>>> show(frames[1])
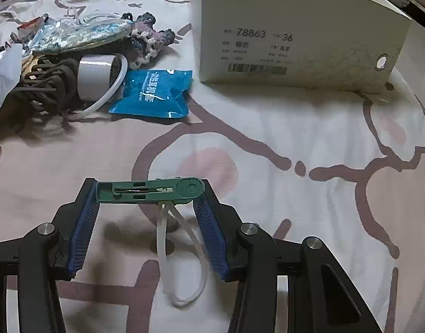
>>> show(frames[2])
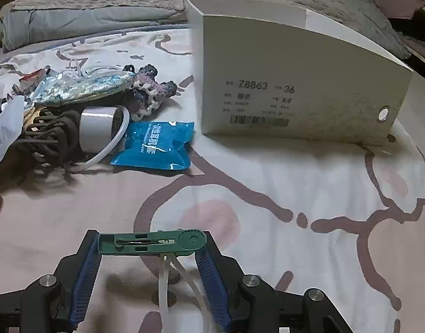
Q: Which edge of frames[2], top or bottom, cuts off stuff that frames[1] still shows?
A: bottom
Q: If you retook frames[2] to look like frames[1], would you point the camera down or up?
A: down
